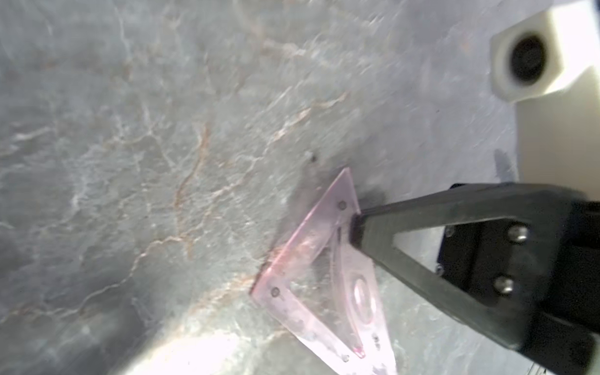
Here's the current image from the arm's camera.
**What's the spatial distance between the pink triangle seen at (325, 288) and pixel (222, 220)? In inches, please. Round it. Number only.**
3

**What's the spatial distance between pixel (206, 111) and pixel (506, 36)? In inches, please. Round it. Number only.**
5

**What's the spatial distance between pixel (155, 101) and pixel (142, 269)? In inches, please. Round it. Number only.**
2

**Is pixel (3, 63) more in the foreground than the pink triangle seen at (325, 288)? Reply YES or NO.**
YES

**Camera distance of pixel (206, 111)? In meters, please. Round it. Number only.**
0.12

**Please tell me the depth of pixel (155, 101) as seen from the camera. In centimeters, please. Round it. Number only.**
10

